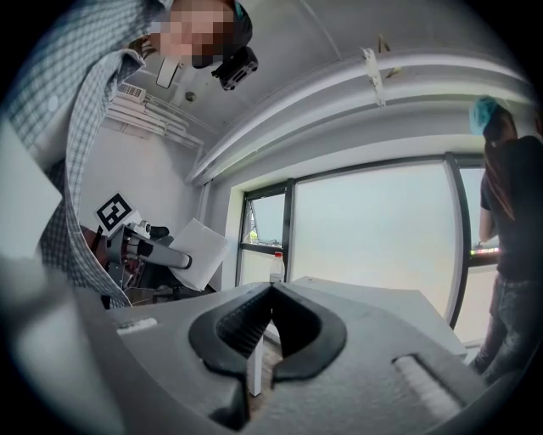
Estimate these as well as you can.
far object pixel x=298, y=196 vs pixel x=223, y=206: pixel x=223, y=206
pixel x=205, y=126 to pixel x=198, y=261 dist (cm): 297.0
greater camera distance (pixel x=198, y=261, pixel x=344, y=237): pixel x=344, y=237
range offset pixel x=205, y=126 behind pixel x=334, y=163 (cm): 101.7
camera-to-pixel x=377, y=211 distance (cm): 95.7
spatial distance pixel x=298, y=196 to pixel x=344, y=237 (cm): 70.4
